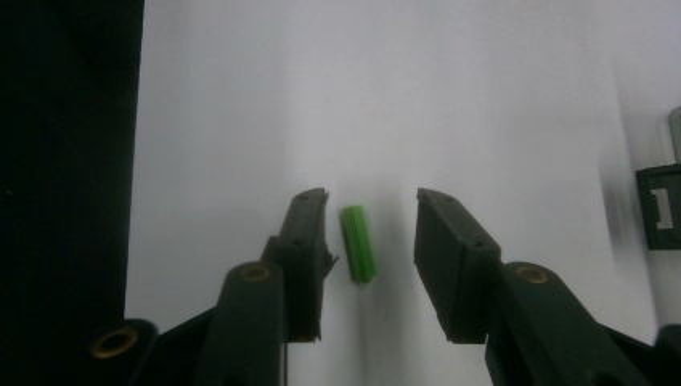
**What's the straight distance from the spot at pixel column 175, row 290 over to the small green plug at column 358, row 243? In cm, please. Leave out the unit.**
6.3

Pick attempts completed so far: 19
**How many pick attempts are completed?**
19 pick attempts have been completed so far.

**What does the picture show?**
Two dark gripper fingers are open on either side of a small green stick-like object over a white surface.

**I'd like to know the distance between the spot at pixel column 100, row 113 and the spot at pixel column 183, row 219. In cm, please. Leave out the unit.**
5.1

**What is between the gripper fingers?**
A small green stick-like object

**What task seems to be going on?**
Picking up or placing a small object

